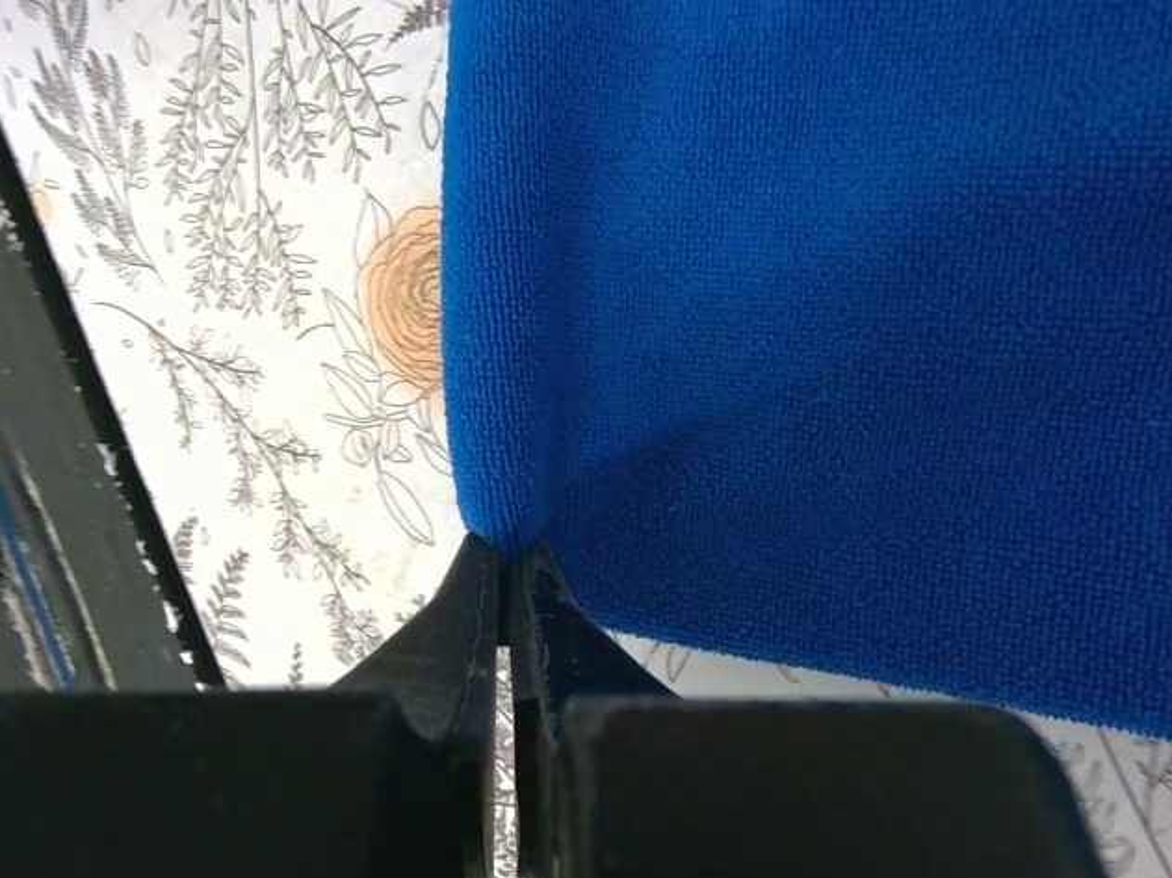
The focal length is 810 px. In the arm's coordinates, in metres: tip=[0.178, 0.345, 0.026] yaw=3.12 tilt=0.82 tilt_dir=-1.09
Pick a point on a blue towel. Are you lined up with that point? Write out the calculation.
Blue towel: pixel (868, 242)
Where the gripper would land if lowered straight down: (541, 530)
Offset right in the image ≈ 0.057 m
Offset up in the image ≈ 0.054 m
Image right, in the arm's axes = (cos(yaw), sin(yaw)) = (cos(3.12), sin(3.12)) = (-1.000, 0.022)
Image up, in the arm's axes = (-sin(yaw), cos(yaw)) = (-0.022, -1.000)
Move = offset right × image right + offset up × image up = 0.057 × (-1.000, 0.022) + 0.054 × (-0.022, -1.000) = (-0.058, -0.053) m
New position = tip + move = (0.178, 0.345) + (-0.058, -0.053) = (0.120, 0.292) m
Length of the move = √((-0.058)² + (-0.053)²) = 0.079 m
Lined up (within 0.02 m)? 0.079 ≥ 0.02, so no
